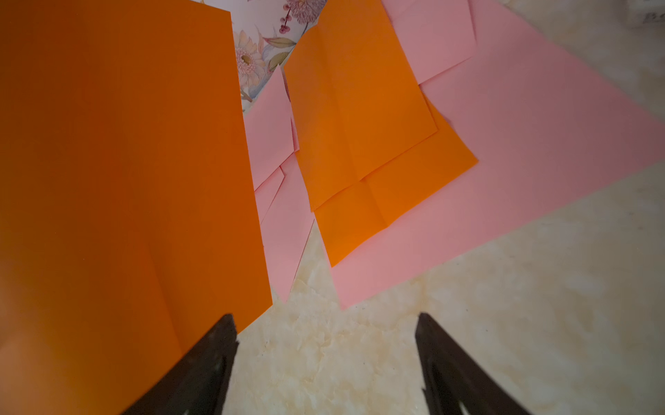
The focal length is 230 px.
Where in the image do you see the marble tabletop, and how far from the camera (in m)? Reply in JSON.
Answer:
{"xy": [468, 341], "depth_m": 0.193}

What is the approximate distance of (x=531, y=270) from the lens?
17.0 cm

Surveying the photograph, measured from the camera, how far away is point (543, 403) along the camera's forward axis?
6.21 inches

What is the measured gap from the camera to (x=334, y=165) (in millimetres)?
335

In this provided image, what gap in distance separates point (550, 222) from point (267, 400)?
46.1 cm

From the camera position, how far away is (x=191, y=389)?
66 mm

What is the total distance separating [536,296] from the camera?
167 mm

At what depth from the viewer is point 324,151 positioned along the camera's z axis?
1.163 feet

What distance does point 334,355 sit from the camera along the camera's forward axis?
29.8 centimetres

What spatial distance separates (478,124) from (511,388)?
19.5 cm

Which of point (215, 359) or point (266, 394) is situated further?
point (266, 394)

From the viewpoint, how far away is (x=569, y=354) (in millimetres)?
152

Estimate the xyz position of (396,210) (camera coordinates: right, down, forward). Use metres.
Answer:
(0.078, 0.011, 0.254)

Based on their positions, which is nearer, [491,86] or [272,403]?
[491,86]

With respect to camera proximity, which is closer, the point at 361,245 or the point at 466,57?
the point at 466,57

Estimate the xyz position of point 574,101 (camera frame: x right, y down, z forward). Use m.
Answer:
(0.177, -0.064, 0.164)

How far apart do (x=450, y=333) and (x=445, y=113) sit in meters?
0.192

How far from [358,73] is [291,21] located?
0.224m
